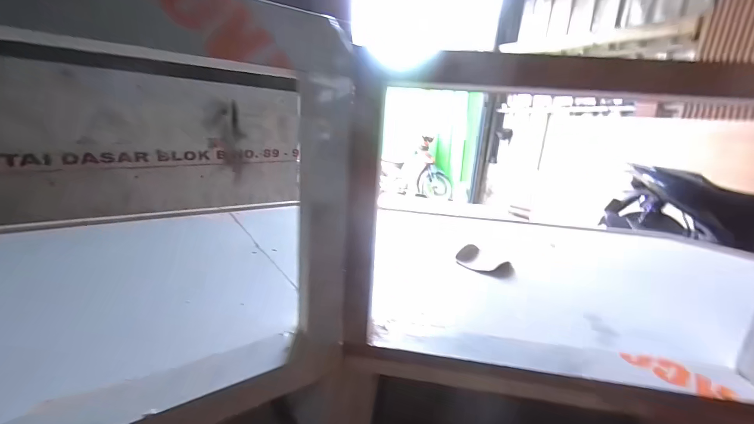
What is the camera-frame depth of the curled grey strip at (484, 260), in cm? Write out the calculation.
Edge pixels: (456, 252), (514, 272)
Real size across the line of sight: about 10.9 cm
Size in the image = sqrt((514 - 456)^2 + (272 - 252)^2) = 61 px
Focal length: about 330 px
Depth = focal length * real size / size in the image = 330 * 10.9 / 61 = 59.0 cm
